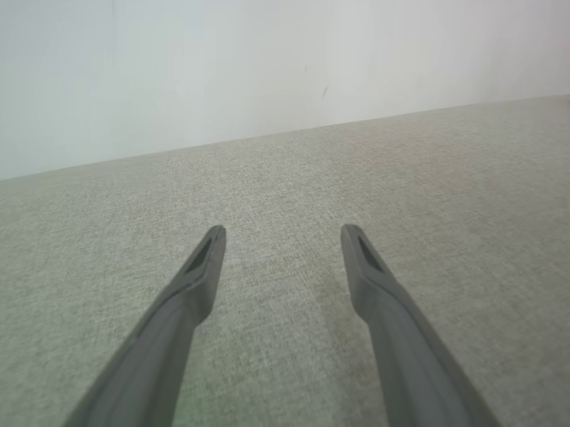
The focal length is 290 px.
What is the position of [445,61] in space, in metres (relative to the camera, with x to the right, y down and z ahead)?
(0.282, -0.268, 0.508)

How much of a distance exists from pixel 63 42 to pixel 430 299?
44.4 centimetres

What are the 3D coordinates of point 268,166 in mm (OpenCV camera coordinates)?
(-12, -34, 208)

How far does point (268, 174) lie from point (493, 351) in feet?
0.499

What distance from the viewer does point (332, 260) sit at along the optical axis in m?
0.128

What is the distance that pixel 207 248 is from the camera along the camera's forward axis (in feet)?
0.305

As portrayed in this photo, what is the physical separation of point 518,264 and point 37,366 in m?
0.195

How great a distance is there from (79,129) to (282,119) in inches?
11.15

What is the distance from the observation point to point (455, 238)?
0.451 ft

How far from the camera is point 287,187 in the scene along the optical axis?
18.2 cm

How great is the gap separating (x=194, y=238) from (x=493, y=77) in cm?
67.7

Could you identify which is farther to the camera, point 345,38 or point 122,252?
point 345,38

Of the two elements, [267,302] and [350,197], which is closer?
[267,302]

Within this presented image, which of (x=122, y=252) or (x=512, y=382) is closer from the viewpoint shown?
(x=512, y=382)

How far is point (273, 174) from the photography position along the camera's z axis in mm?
198

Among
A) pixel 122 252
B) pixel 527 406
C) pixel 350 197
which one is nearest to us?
pixel 527 406

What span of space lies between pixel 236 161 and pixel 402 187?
0.120 m

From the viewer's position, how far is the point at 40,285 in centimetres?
12.4

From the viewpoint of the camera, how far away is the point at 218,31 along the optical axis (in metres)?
0.372

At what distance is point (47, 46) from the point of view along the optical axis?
320 mm

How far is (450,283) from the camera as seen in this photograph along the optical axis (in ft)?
0.382

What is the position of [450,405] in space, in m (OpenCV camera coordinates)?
(0.032, 0.037, 0.052)

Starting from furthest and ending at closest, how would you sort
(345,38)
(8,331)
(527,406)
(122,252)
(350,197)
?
(345,38)
(350,197)
(122,252)
(8,331)
(527,406)
